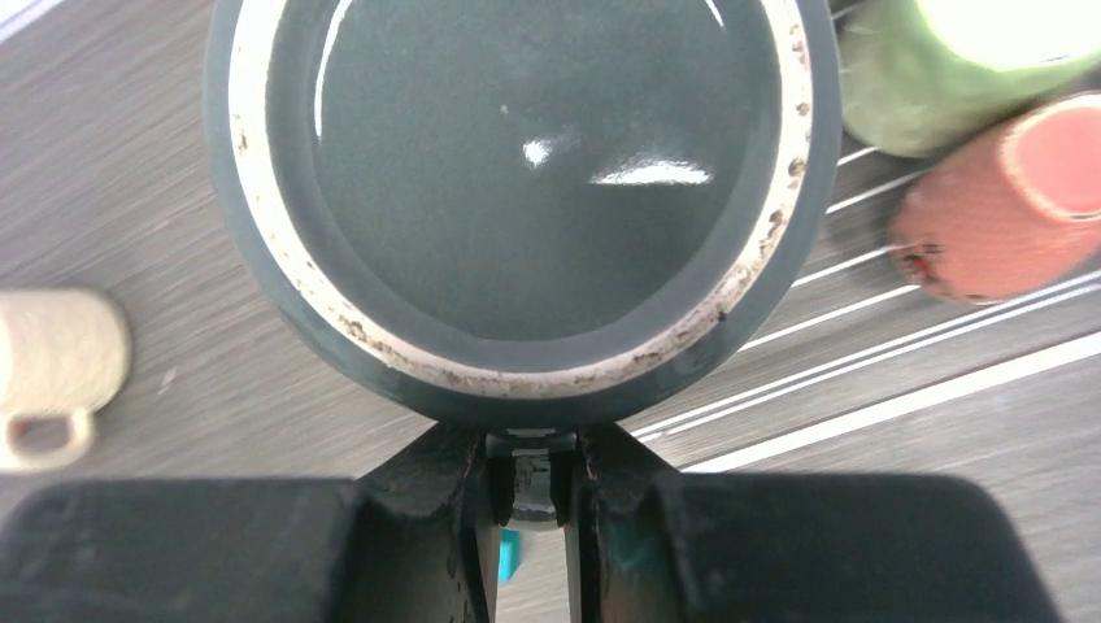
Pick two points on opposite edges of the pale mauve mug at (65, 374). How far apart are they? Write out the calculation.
Actual span ≈ 13.3 cm
Edges: (65, 290), (65, 465)
Span in pixels = 465 - 290 = 175 px
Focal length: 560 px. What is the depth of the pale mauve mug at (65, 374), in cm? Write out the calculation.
Distance = focal length * actual span / span in pixels = 560 * 13.3 / 175 = 42.6 cm
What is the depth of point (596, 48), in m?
0.090
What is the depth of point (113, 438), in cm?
45.2
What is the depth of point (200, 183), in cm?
42.8
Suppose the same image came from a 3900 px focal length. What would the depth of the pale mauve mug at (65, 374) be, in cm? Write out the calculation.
Distance = focal length * actual span / span in pixels = 3900 * 13.3 / 175 = 296.4 cm
